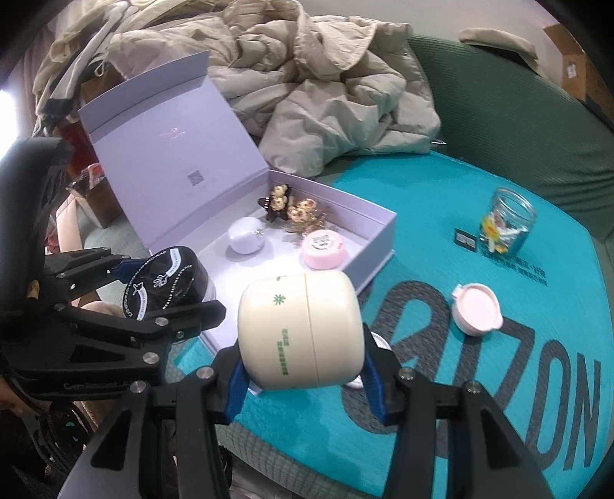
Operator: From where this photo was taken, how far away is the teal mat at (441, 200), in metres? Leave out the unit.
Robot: 0.35
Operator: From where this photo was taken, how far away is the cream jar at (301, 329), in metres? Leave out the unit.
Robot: 0.08
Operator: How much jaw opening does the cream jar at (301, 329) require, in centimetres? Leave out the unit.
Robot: 5
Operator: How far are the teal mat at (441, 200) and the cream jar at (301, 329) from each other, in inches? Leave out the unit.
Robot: 15
